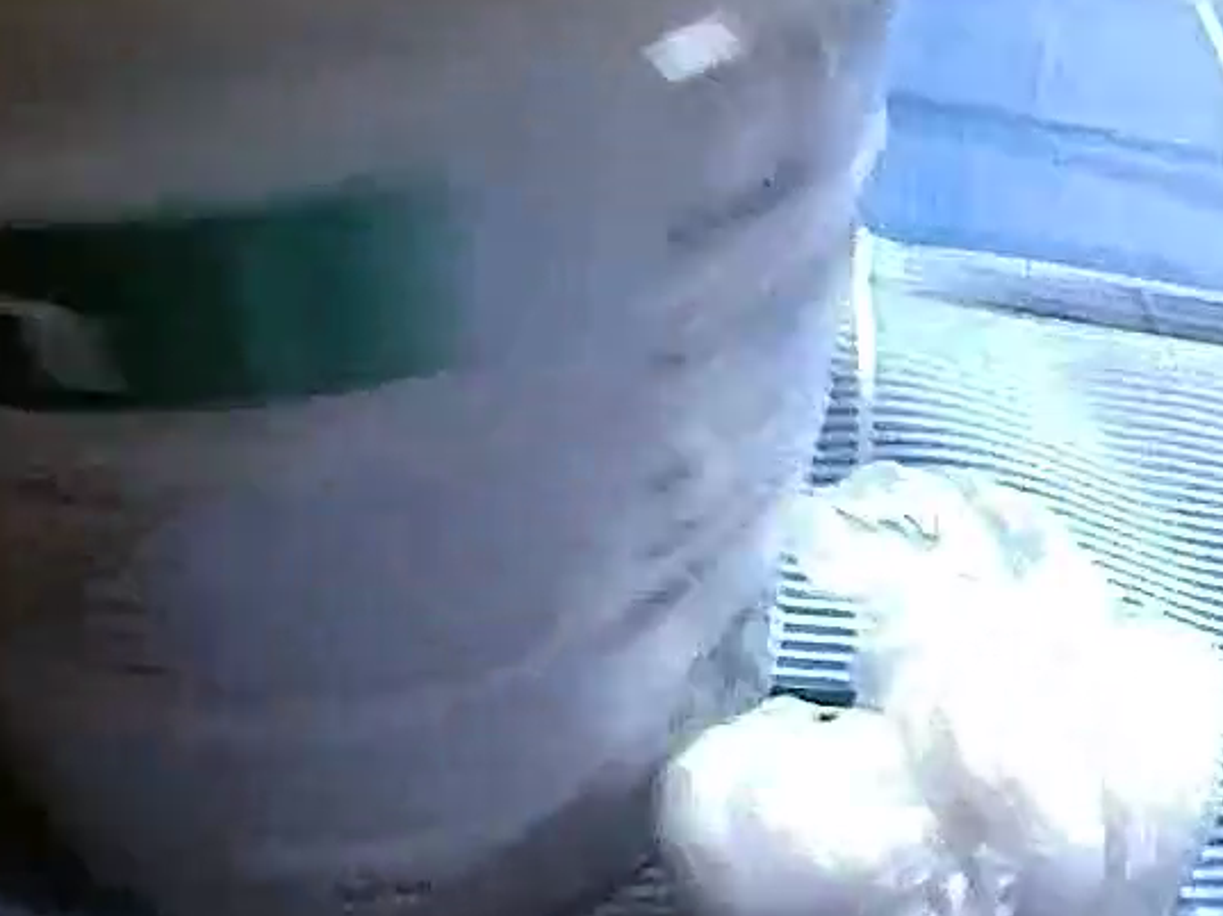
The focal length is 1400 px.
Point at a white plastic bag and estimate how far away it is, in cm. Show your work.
Location: (971, 851)
Edge pixels: (735, 717), (1199, 835)
Size in the image = √((1199 - 735)² + (835 - 717)²) = 479 px
True size ≈ 5.7 cm
Distance = focal length × true size / size in the image = 1400 × 5.7 / 479 = 16.7 cm
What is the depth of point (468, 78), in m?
0.08
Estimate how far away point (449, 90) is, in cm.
7.7
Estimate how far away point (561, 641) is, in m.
0.13
